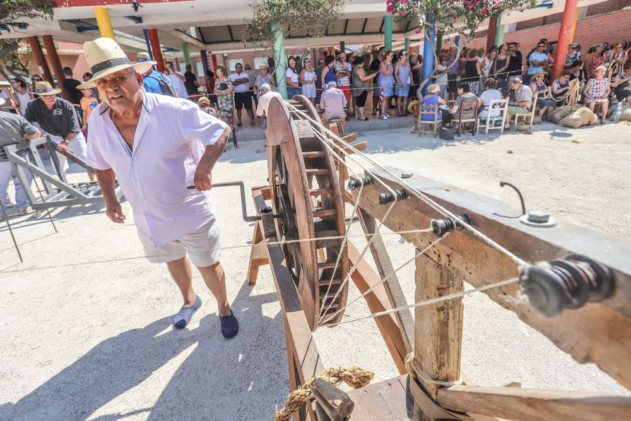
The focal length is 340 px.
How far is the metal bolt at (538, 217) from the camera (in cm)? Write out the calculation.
Edges: (527, 216), (550, 216)
Actual span: about 4.1 cm
Span in pixels = 550 - 527 = 23 px
Depth = focal length * actual span / span in pixels = 340 * 4.1 / 23 = 60.6 cm
